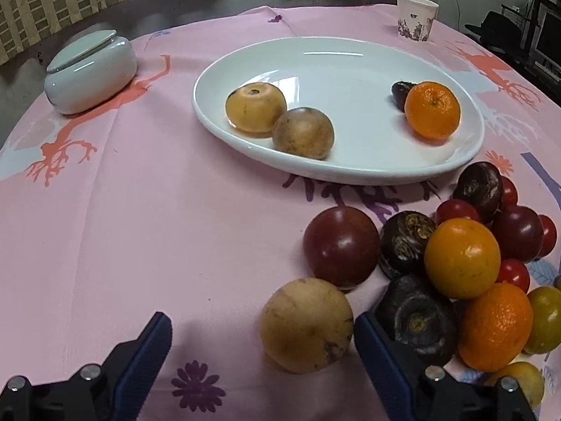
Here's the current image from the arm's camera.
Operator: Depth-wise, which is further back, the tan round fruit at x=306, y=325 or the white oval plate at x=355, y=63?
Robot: the white oval plate
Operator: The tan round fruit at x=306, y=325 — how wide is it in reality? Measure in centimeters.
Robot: 4.1 cm
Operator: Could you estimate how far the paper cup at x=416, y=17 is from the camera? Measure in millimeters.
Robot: 294 mm
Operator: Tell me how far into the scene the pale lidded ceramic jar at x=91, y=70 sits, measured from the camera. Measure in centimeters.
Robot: 25.9 cm
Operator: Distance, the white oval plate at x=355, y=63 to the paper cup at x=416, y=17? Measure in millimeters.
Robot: 196 mm
